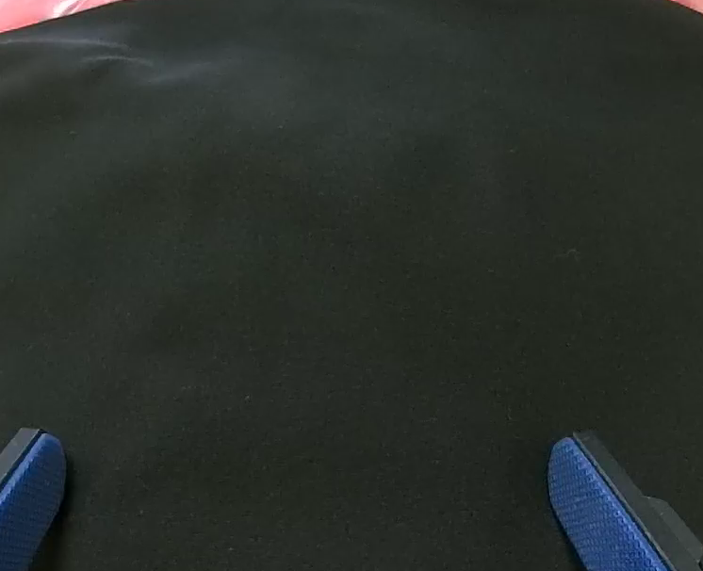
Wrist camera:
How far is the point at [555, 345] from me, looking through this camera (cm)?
11.7
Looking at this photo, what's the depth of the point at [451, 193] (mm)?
135
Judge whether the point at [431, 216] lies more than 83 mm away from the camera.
yes
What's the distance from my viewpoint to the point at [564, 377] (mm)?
113
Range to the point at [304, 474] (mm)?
103
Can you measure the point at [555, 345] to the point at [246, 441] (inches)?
2.6
